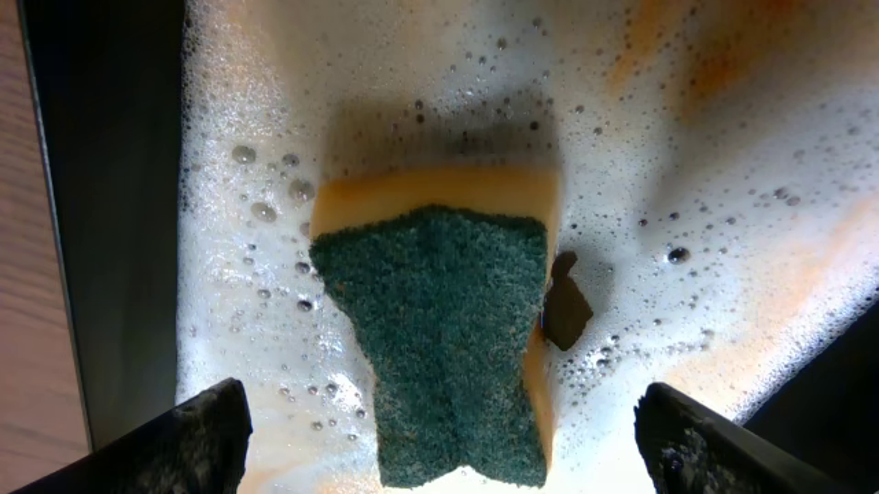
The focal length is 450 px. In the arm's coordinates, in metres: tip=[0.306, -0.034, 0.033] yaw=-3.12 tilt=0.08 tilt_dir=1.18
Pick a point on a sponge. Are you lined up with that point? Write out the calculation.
Sponge: at (433, 309)
Going straight down, the gripper lands at: (439, 376)
Error right in the image ≈ -0.002 m
Error up in the image ≈ 0.019 m
Image right, in the arm's axes = (cos(yaw), sin(yaw)) = (cos(-3.12), sin(-3.12)) = (-1.000, -0.022)
Image up, in the arm's axes = (-sin(yaw), cos(yaw)) = (0.022, -1.000)
Move = error right · image right + error up · image up = -0.002 · (-1.000, -0.022) + 0.019 · (0.022, -1.000) = (0.002, -0.019) m
Goal = tip + move = (0.306, -0.034) + (0.002, -0.019) = (0.308, -0.053) m
Length of the move = √(0.002² + (-0.019)²) = 0.019 m
Lined up (within 0.02 m)? 0.019 < 0.02, so yes
